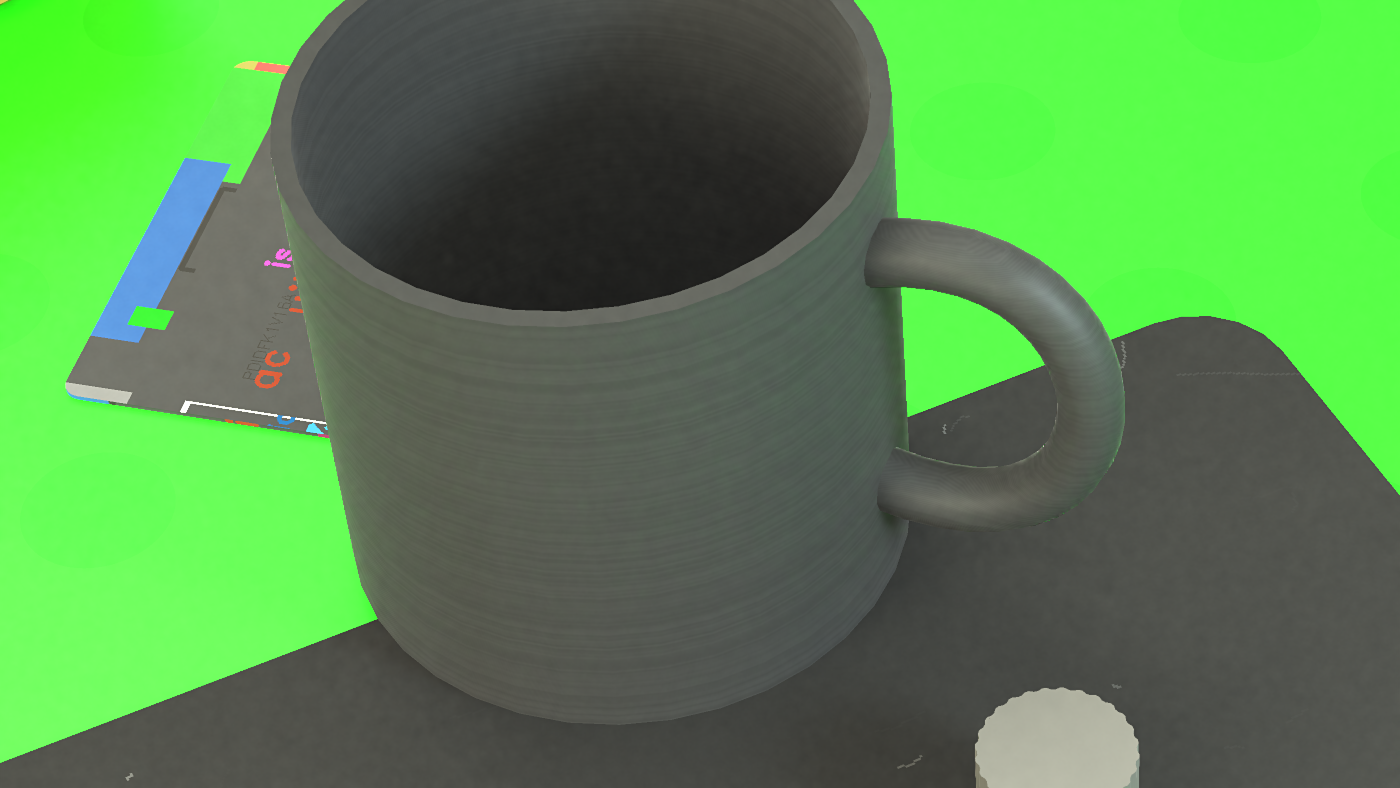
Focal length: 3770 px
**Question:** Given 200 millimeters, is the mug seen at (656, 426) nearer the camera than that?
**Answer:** no

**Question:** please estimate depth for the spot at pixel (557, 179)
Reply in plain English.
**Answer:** It's roughly 606 millimeters from the lens.

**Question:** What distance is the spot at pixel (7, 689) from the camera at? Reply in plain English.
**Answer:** Estimated at 586 millimeters.

